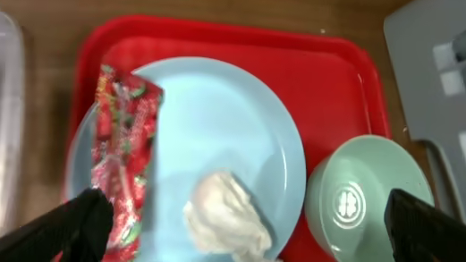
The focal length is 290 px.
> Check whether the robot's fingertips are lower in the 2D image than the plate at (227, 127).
Yes.
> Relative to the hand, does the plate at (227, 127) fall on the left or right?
From what I can see, left.
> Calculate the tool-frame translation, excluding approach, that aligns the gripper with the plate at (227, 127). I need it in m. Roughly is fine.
The gripper should go 0.02 m to the left and 0.07 m down.
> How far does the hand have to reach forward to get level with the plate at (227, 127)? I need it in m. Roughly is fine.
Roughly 0.16 m.
